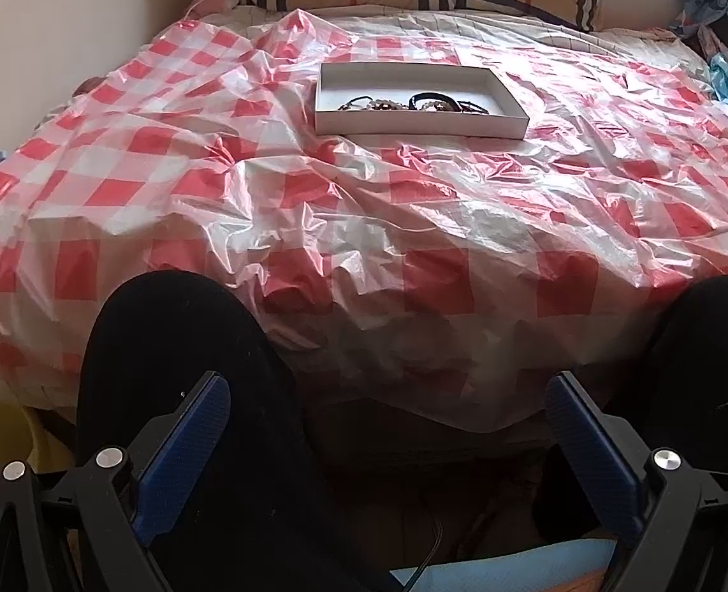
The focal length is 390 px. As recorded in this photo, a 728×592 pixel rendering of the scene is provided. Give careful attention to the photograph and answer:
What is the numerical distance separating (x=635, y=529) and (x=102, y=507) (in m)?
0.103

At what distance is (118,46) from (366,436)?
1094 millimetres

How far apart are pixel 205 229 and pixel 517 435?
442 millimetres

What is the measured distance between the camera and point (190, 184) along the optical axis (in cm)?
35.2

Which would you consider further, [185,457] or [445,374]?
[445,374]

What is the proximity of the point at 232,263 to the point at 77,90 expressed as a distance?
2.061 ft

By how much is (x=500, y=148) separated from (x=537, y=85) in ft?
0.823

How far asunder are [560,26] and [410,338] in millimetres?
1147

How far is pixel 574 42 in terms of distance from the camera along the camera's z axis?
80.7 cm

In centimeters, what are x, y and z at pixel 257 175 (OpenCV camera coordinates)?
(-11.1, -12.1, 38.0)

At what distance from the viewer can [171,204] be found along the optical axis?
32.2 centimetres

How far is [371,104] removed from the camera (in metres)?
0.477

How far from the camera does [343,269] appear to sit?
303mm

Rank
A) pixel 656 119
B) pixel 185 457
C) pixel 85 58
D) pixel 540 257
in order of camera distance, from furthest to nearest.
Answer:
pixel 85 58 > pixel 656 119 > pixel 540 257 > pixel 185 457

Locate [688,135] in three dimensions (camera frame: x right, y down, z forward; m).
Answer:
(0.612, -0.291, 0.507)

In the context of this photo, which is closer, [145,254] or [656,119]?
[145,254]

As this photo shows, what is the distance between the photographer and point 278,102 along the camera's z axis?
20.65 inches

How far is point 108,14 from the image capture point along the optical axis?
2.128 feet

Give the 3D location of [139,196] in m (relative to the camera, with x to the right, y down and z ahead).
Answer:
(-0.231, -0.097, 0.345)

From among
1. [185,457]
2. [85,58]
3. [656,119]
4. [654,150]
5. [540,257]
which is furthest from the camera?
[85,58]

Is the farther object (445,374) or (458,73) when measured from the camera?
(458,73)

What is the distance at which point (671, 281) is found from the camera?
283 millimetres

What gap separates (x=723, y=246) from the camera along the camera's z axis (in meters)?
0.306
